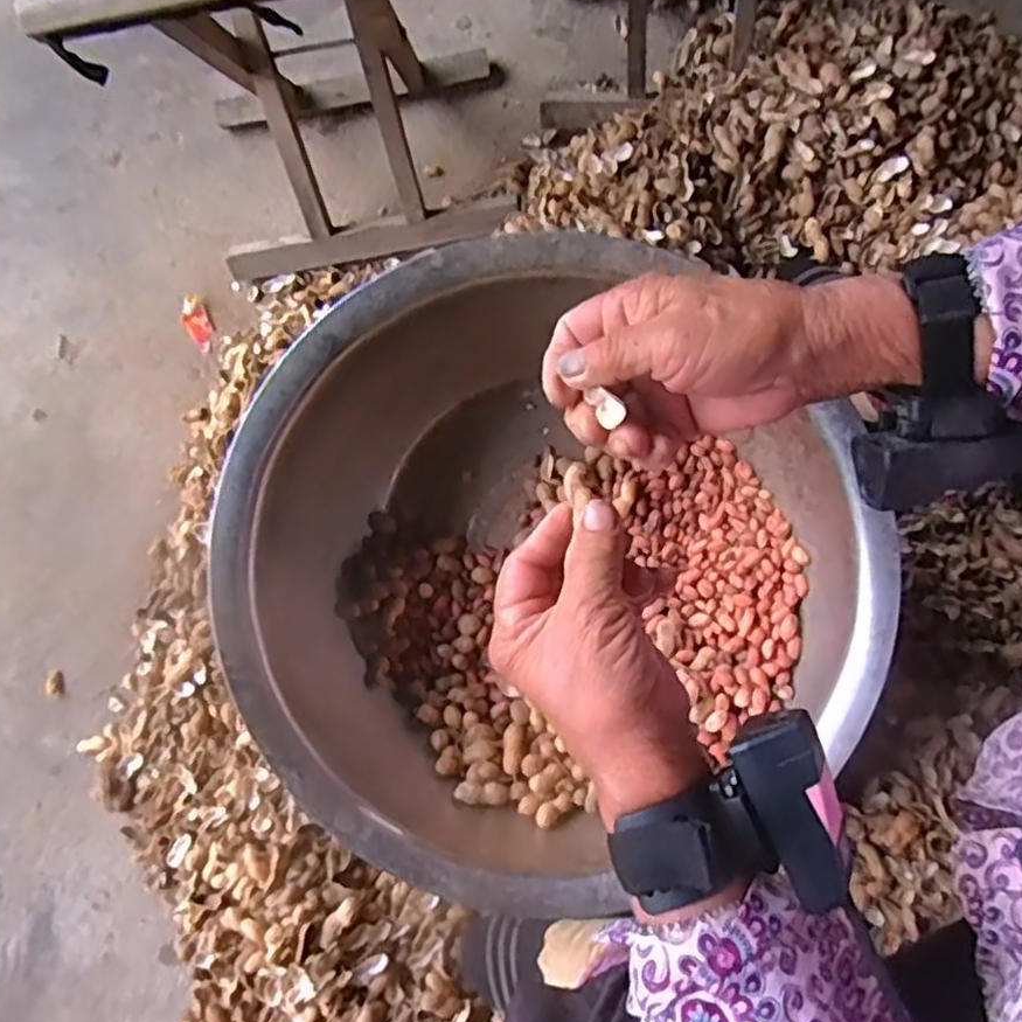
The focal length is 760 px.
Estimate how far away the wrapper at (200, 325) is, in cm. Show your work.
Endpoints: (184, 297), (211, 350)
Actual size ≈ 6.6 cm
Apparent size = √((211 − 184)² + (350 − 297)²) = 59 px
Distance from the camera = focal length × actual size / apparent size = 760 × 6.6 / 59 = 85.0 cm
